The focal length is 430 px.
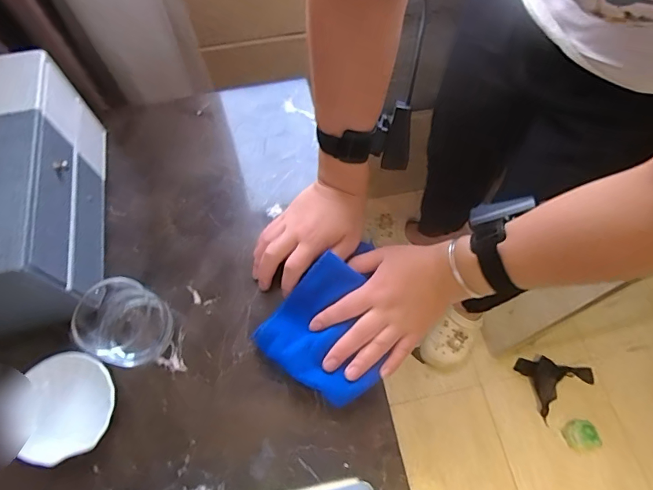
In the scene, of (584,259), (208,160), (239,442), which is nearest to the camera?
(584,259)

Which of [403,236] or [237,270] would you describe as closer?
[237,270]

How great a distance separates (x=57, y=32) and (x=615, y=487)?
4.587ft

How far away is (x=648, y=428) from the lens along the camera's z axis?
3.434 ft

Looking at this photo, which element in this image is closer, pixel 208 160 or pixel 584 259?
pixel 584 259

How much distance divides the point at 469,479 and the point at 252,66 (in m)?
1.05

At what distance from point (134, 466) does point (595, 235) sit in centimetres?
44.5

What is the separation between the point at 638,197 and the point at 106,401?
0.48 metres

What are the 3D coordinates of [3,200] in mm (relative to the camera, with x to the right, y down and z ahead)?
(-274, -38, 376)

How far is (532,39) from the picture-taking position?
0.48 m

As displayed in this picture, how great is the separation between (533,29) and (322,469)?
51.9 cm

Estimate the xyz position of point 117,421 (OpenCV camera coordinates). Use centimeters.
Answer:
(-19.5, 16.5, 41.5)

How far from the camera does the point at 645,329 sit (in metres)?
1.16

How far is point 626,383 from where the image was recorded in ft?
3.60

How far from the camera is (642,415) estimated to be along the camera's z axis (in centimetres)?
106.1

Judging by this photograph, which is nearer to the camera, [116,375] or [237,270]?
[116,375]

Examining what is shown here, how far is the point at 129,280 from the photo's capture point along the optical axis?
0.42m

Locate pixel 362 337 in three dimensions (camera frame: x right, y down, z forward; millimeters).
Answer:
(37, 92, 434)

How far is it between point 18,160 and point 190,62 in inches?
18.10

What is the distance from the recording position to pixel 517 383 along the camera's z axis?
3.588 feet

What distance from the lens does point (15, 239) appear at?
0.36 metres

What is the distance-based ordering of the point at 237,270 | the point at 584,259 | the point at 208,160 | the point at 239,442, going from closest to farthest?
the point at 584,259, the point at 239,442, the point at 237,270, the point at 208,160

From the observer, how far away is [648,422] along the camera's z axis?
1.05m
